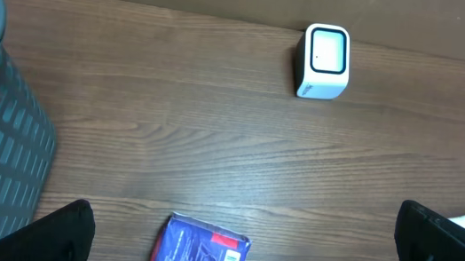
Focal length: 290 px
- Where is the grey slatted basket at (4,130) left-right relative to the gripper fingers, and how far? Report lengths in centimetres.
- 23.6cm left
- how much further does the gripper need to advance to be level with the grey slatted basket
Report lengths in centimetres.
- 17.8cm
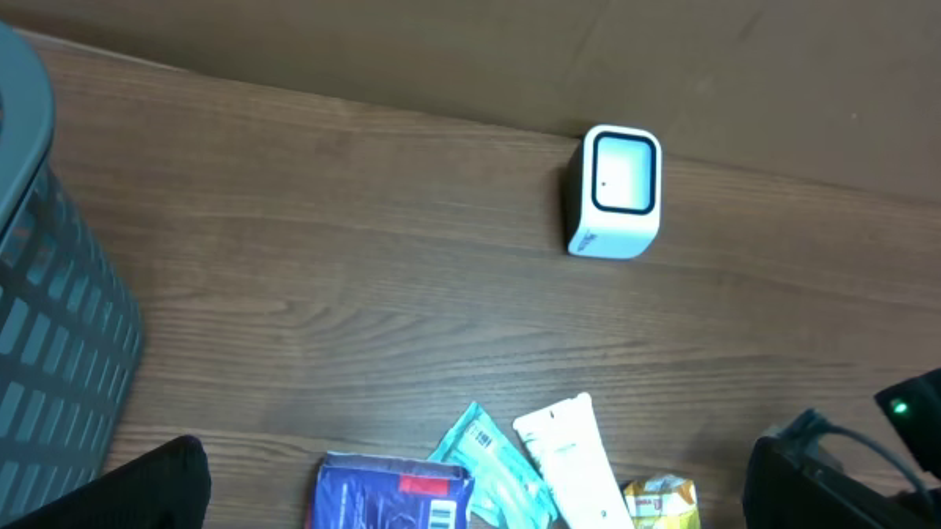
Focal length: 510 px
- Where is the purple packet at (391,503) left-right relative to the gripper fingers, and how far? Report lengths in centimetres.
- 5.8cm left
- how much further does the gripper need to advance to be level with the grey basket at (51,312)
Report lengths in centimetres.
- 17.2cm
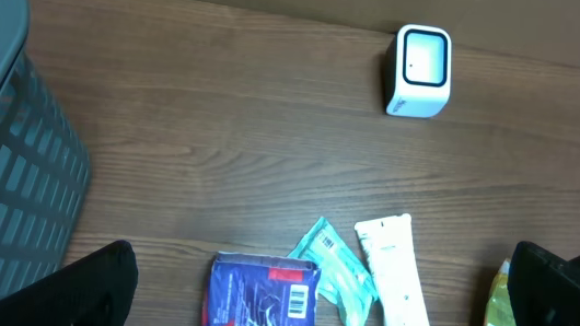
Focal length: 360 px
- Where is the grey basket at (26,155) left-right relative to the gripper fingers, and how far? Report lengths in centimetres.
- 22.9cm left
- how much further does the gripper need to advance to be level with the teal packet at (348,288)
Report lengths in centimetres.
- 23.6cm
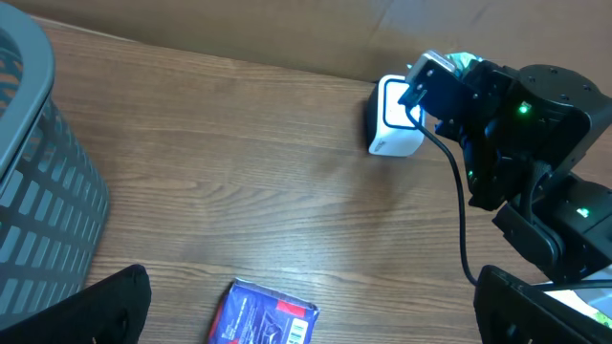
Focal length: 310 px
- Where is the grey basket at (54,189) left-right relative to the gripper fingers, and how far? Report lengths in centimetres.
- 23.6cm left
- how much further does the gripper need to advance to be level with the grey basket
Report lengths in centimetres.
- 17.8cm
